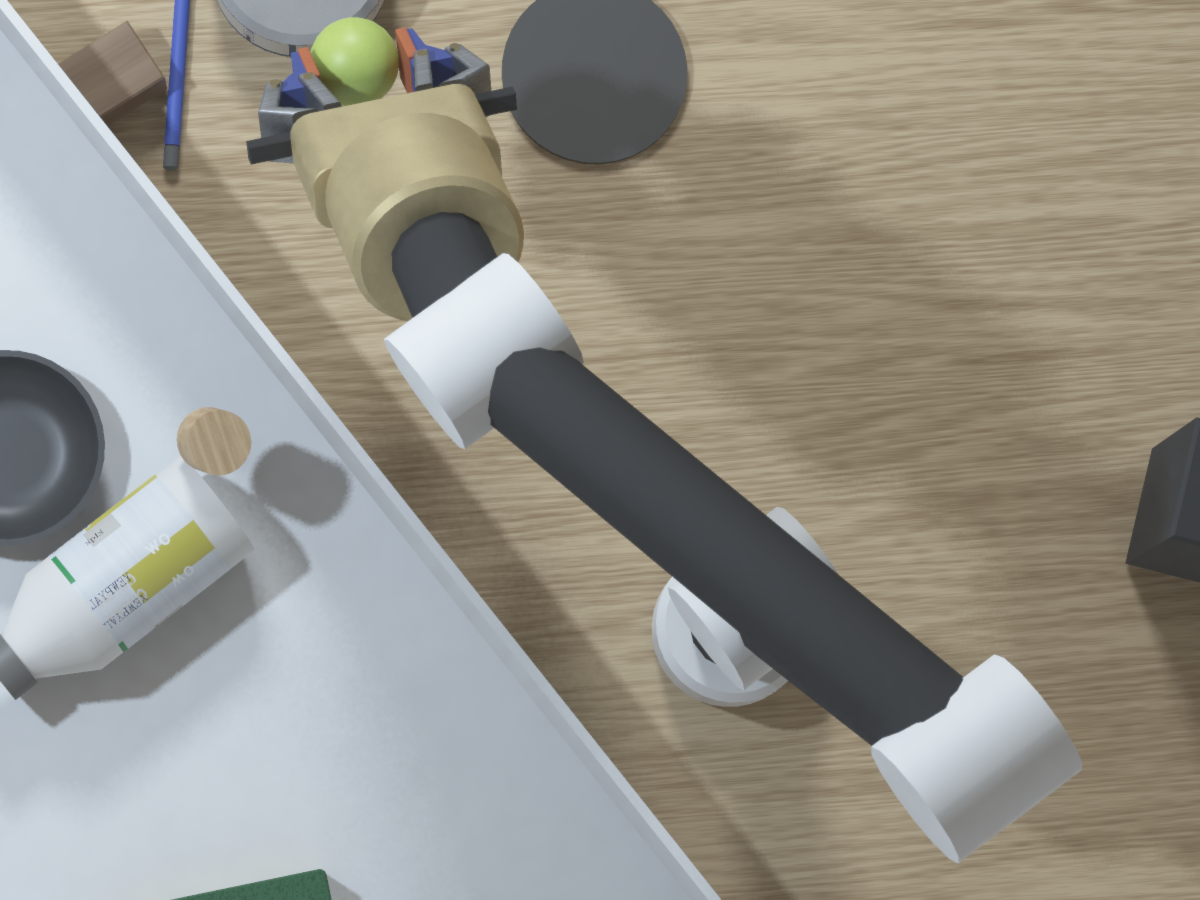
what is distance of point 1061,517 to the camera ~2.01 meters
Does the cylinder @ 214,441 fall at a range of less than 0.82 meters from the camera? No
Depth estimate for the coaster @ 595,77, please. ~2.02 meters
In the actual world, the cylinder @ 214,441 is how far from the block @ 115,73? ~0.19 meters
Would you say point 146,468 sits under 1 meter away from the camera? No
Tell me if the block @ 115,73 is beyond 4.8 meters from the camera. No
